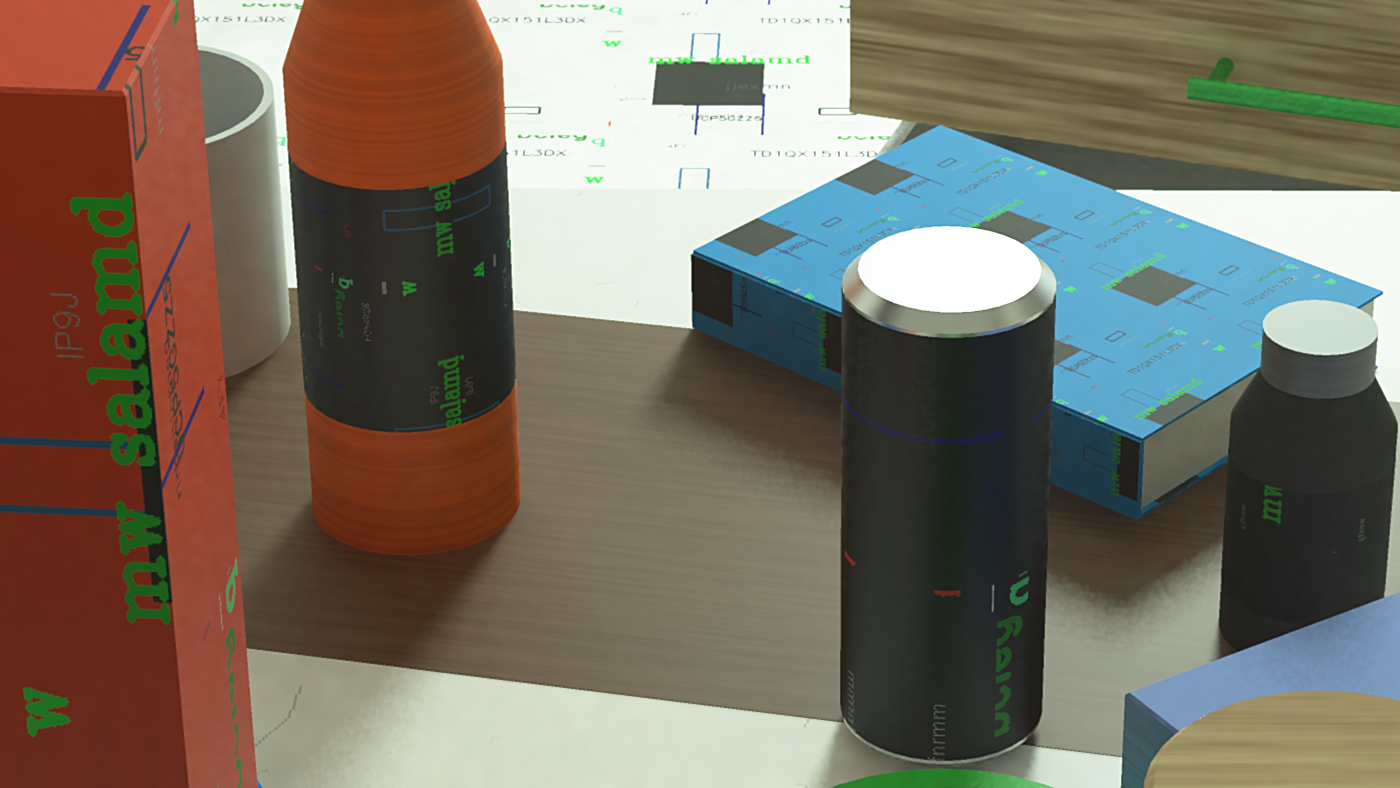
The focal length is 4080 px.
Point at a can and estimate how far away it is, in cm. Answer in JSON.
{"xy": [945, 494], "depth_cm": 101.0}
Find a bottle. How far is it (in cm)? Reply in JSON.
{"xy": [1307, 477], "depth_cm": 106.4}
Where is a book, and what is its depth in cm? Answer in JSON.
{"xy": [1119, 301], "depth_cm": 122.0}
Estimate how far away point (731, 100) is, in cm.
327.6
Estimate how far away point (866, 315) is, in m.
0.997
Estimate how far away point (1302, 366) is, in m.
1.056
